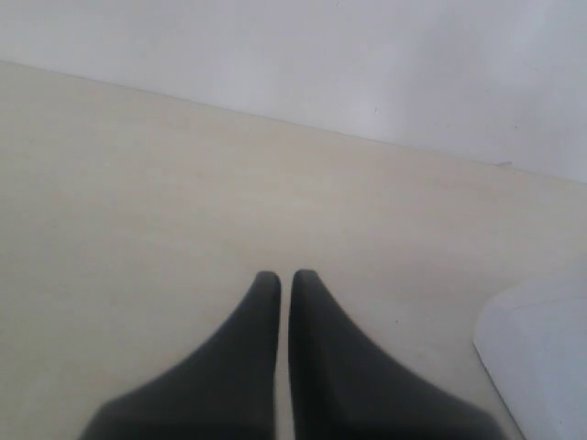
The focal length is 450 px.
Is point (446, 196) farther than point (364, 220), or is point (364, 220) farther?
point (446, 196)

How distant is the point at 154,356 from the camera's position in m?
0.30

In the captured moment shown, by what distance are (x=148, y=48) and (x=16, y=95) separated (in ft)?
0.57

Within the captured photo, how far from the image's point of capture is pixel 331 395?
0.06 meters

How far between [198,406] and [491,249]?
0.50 m

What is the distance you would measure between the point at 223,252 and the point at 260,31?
34.1cm

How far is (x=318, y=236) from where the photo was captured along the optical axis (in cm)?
44.8

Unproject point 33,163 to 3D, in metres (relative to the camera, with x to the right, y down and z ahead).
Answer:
(-0.256, -0.035, 0.451)

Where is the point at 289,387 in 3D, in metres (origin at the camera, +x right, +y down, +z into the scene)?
(-0.002, 0.124, 0.299)

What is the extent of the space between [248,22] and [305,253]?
0.34m

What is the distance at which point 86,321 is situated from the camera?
312 mm

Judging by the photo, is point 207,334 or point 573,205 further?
point 573,205

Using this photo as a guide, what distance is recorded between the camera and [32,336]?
29.4 centimetres

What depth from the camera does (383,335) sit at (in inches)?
13.97

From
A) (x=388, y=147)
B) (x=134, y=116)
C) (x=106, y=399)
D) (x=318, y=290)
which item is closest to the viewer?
(x=318, y=290)

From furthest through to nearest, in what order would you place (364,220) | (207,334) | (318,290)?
(364,220), (207,334), (318,290)

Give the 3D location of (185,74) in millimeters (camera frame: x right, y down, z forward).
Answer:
(-151, -177, 643)

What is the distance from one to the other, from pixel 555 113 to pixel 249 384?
2.385 feet

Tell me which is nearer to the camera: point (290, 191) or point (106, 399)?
point (106, 399)

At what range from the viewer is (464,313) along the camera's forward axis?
0.40 meters

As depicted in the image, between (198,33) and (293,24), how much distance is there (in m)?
0.13

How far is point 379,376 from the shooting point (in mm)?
68

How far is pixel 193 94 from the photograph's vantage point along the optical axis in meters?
0.66
